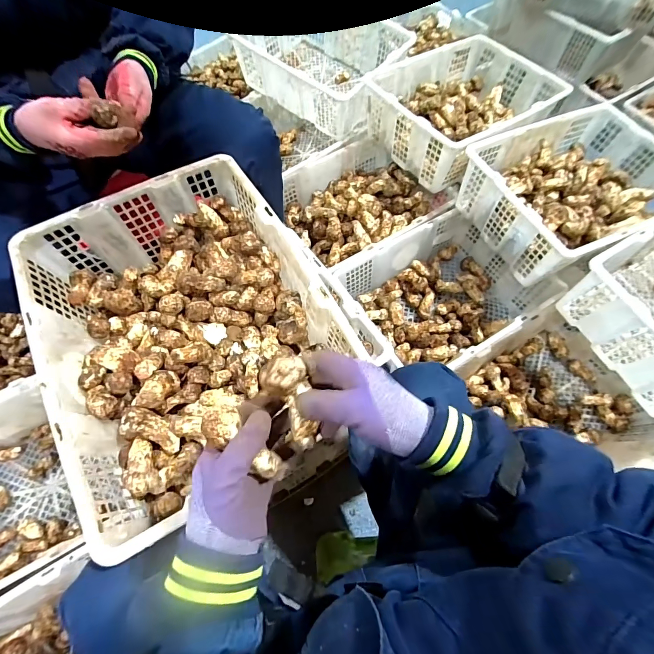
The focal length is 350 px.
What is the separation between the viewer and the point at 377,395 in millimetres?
281

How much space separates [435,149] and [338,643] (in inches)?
37.02

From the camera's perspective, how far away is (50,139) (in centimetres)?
45.1

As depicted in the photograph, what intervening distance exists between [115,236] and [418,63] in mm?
930

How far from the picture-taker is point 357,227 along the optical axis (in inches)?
39.43

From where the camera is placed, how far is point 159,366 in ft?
1.59

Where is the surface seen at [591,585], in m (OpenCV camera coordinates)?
(0.122, 0.119, 0.160)

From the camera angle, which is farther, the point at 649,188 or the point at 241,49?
the point at 241,49

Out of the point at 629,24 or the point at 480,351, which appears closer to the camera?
the point at 480,351

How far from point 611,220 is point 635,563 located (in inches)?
40.27

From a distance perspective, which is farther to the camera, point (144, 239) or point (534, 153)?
point (534, 153)

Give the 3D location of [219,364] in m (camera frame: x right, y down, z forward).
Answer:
(-0.164, 0.057, 0.527)

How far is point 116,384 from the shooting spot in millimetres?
455

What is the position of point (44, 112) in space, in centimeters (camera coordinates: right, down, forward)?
(-36.1, -27.3, 44.1)

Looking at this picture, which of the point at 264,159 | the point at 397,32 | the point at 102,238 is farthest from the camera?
the point at 397,32

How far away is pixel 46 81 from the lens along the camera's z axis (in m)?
0.57

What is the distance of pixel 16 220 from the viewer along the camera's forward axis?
1.853ft

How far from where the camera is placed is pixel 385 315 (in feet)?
3.09

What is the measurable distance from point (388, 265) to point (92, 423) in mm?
772

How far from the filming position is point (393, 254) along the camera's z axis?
935mm

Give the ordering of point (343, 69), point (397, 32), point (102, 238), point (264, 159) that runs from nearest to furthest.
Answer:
point (102, 238) < point (264, 159) < point (397, 32) < point (343, 69)

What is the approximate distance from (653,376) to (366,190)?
2.713ft

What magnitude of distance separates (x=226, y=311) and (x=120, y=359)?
0.16m
